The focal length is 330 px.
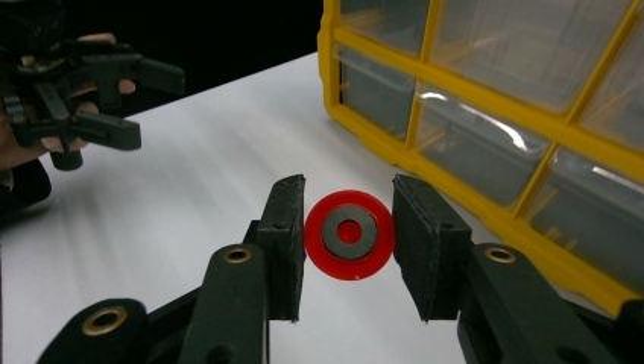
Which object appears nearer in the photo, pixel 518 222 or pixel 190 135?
pixel 518 222

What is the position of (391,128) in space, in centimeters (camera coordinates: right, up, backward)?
(7.6, 5.9, -36.2)

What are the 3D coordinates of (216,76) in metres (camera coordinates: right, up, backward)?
(-0.433, 0.434, -1.359)

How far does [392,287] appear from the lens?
0.26 metres

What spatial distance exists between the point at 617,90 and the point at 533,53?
5.1 centimetres

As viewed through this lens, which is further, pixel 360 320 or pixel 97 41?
pixel 97 41

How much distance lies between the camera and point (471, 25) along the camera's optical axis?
0.784ft

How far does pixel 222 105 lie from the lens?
480mm

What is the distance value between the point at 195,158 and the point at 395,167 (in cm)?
23.4

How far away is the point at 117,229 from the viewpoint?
0.32 m

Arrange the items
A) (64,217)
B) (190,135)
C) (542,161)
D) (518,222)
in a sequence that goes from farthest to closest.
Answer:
(190,135)
(64,217)
(518,222)
(542,161)

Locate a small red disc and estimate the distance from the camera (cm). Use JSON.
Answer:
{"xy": [350, 235], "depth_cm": 8.8}

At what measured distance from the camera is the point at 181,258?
29.1cm

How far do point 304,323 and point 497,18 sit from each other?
25.4 centimetres

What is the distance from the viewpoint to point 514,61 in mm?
225

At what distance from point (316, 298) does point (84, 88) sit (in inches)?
10.45

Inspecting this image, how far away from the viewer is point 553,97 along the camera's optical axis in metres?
0.21

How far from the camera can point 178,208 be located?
1.096 feet
